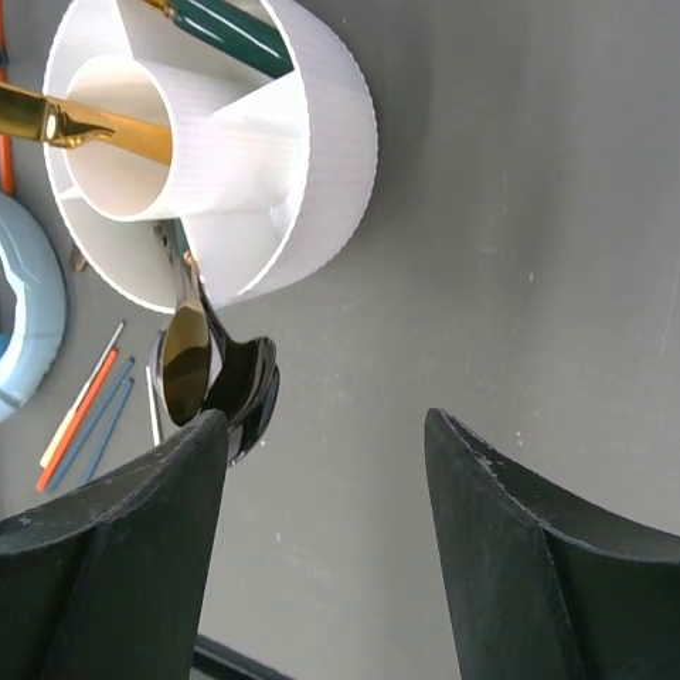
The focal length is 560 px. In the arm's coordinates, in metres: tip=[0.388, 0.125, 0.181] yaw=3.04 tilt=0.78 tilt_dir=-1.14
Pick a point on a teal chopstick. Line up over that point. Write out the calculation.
Teal chopstick: at (129, 383)
Going straight down, the gripper lands at: (469, 322)
Error right in the picture ≈ -0.255 m
Error up in the picture ≈ -0.070 m
Picture right, in the arm's axes = (cos(yaw), sin(yaw)) = (cos(3.04), sin(3.04)) = (-0.995, 0.101)
Picture up, in the arm's axes = (-sin(yaw), cos(yaw)) = (-0.101, -0.995)
Move = error right * picture right + error up * picture up = -0.255 * (-0.995, 0.101) + (-0.070) * (-0.101, -0.995) = (0.261, 0.044) m
Goal = tip + move = (0.388, 0.125) + (0.261, 0.044) = (0.649, 0.169) m
Length of the move = sqrt(0.261^2 + 0.044^2) = 0.265 m
Lined up already (within 0.02 m)? 0.265 >= 0.02, so no
